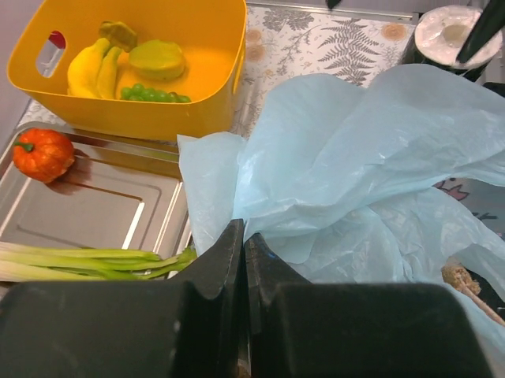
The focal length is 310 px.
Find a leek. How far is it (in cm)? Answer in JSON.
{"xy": [87, 262], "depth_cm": 39.0}
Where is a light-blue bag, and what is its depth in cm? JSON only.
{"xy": [355, 157], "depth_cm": 15.4}
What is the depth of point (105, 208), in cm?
44.7
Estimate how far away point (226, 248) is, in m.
0.11
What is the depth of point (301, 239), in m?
0.16
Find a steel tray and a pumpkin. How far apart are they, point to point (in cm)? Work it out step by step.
Steel tray: pixel (87, 213), depth ≈ 44.7 cm
Pumpkin: pixel (43, 153), depth ≈ 43.3 cm
Offset in the image plane ≈ 10.1 cm
Depth offset = 44.7 - 43.3 = 1.4 cm
Distance = sqrt(offset in the image plane^2 + depth offset^2) = sqrt(10.1^2 + 1.4^2) = 10.2 cm
